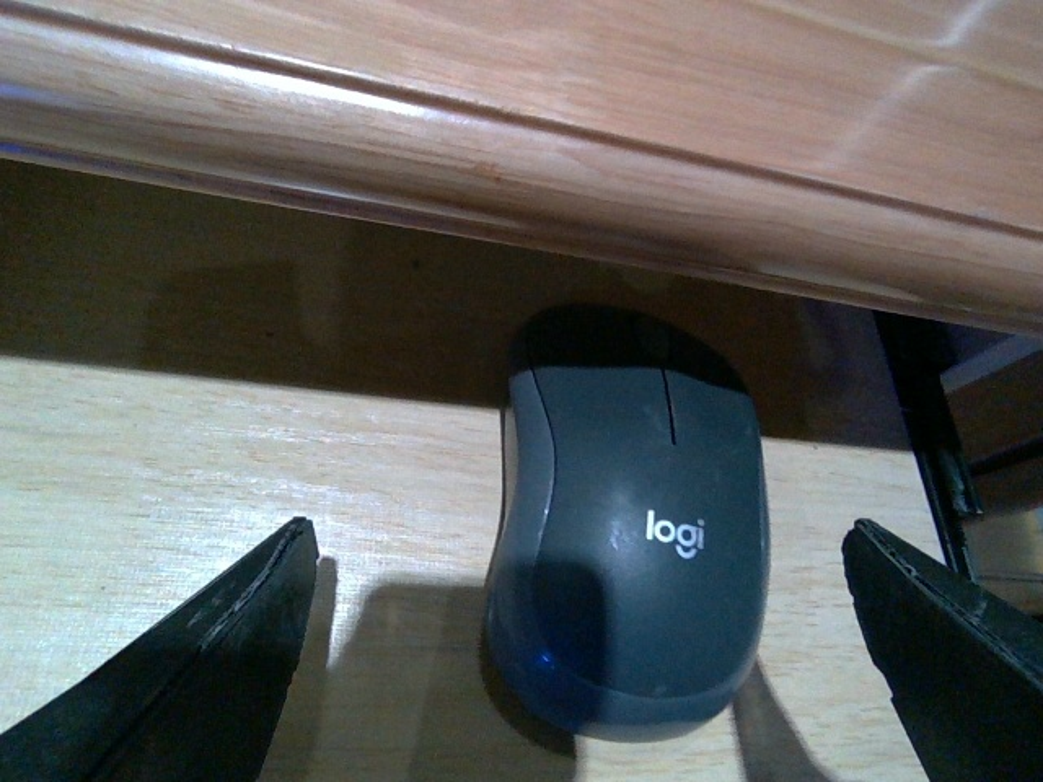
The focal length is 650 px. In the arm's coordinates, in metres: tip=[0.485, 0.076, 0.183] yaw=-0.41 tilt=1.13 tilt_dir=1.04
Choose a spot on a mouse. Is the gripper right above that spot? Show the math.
Mouse: at (628, 540)
Where the gripper would land: (545, 574)
Offset right in the picture ~ 0.014 m
Offset up in the picture ~ 0.006 m
Picture right, in the arm's axes = (cos(yaw), sin(yaw)) = (cos(-0.41), sin(-0.41)) = (0.917, -0.399)
Picture up, in the arm's axes = (-sin(yaw), cos(yaw)) = (0.399, 0.917)
Move = offset right * picture right + offset up * picture up = 0.014 * (0.917, -0.399) + 0.006 * (0.399, 0.917) = (0.015, 0.000) m
Target = tip + move = (0.485, 0.076) + (0.015, 0.000) = (0.500, 0.076) m
Distance to move = sqrt(0.015**2 + 0.000**2) = 0.015 m
Lined up (within 0.02 m)? 0.015 < 0.02, so yes
